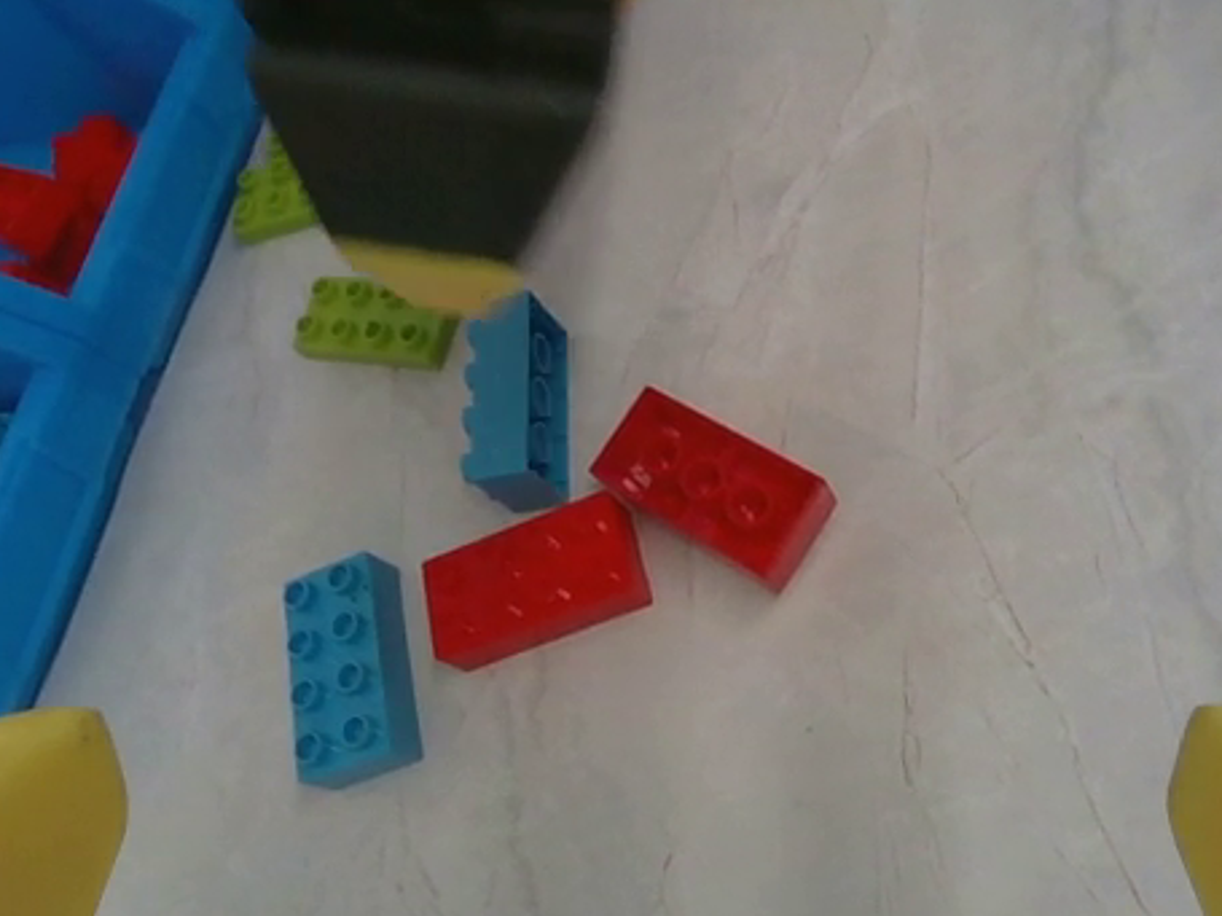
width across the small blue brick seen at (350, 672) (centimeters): 3.6
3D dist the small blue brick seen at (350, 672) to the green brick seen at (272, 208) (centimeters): 20.5
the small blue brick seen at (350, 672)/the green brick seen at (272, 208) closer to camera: small blue brick
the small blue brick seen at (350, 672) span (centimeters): 6.4
